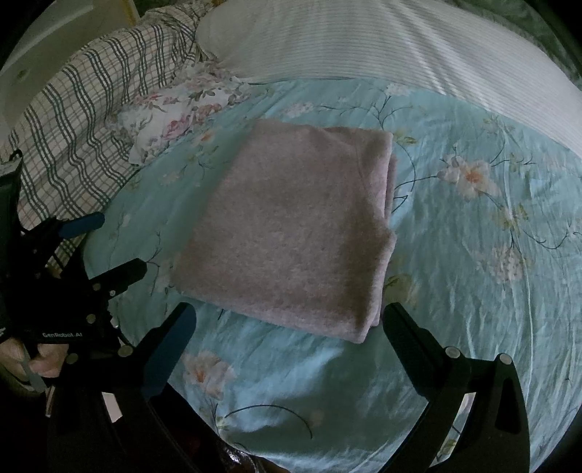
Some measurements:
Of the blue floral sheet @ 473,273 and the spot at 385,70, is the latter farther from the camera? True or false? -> True.
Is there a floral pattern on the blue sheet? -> Yes, it has flowers on it.
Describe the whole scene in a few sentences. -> A folded greyish-pink cloth lies on a light blue sheet printed with flowers and thin branches. Around it are a checked fabric, a small floral piece of fabric and a white textured cloth. A black gripper reaches in from the lower part of the view, with part of a hand visible at the left edge.
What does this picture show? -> It shows a folded greyish-pink cloth lying on a blue floral sheet, with a black gripper in the foreground.
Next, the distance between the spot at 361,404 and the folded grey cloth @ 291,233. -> 16.4 cm.
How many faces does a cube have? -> A cube has six faces.
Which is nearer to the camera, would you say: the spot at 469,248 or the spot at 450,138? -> The spot at 469,248.
